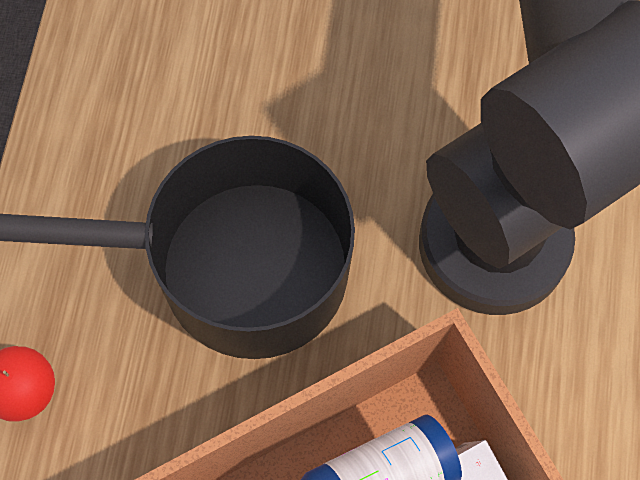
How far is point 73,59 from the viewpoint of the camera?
41.98 inches

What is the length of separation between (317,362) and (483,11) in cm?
38.7

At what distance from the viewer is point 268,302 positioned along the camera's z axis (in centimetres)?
97.7

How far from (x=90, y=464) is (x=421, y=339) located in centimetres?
30.2

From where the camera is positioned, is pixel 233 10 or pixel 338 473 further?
pixel 233 10

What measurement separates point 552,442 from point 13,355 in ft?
1.484

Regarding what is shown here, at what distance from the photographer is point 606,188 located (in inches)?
26.06

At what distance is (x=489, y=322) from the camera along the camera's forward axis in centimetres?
97.6

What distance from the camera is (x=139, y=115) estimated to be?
1.046m

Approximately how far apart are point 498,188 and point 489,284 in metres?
0.172

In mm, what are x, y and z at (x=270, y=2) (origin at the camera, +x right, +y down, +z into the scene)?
(-48, -232, 1090)

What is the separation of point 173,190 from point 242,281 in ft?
0.343

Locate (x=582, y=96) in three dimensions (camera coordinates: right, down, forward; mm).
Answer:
(153, -84, 652)

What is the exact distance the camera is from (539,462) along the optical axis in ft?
2.669

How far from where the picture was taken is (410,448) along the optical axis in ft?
2.604

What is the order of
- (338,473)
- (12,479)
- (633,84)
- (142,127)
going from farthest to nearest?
1. (142,127)
2. (12,479)
3. (338,473)
4. (633,84)

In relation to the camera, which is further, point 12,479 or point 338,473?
point 12,479

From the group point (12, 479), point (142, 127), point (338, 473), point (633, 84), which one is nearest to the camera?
point (633, 84)

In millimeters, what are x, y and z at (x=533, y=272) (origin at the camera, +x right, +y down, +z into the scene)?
(183, 28, 956)

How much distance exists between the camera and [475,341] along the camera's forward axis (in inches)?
33.29

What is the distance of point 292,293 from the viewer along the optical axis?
980mm

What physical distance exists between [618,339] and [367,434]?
0.772 feet
